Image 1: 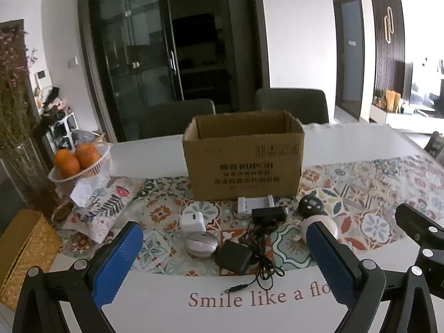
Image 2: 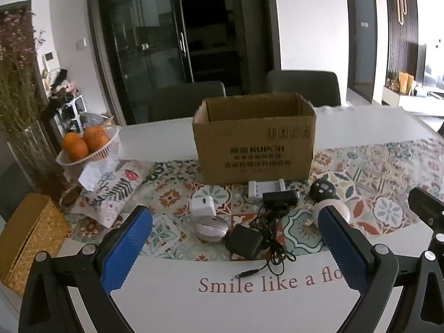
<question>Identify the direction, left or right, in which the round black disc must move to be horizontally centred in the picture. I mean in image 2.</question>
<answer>left</answer>
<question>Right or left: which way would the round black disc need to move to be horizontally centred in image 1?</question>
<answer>left</answer>
